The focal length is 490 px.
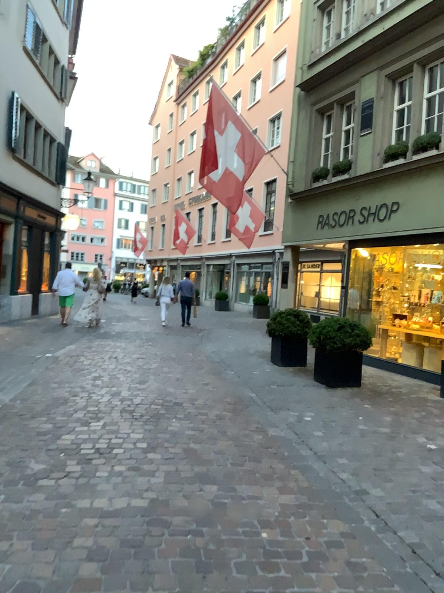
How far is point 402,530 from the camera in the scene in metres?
2.87

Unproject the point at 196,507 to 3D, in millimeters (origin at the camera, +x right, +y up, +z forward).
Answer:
(-144, -1271, 2896)

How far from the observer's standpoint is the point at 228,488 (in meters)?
3.21

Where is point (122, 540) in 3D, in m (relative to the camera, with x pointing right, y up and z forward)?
(-0.49, -1.24, 2.46)

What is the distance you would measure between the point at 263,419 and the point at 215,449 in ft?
3.46

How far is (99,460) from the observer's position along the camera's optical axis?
351cm

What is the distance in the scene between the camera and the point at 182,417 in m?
4.73

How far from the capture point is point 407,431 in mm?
4785

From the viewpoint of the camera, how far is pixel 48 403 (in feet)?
16.3

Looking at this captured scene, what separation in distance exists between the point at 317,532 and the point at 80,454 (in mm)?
1796

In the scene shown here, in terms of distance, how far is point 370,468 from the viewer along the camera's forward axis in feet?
12.6

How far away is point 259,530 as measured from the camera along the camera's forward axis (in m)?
2.71

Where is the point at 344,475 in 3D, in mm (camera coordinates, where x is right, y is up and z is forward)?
(918, -1373, 3676)

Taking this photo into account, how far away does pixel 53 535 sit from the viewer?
2465 millimetres
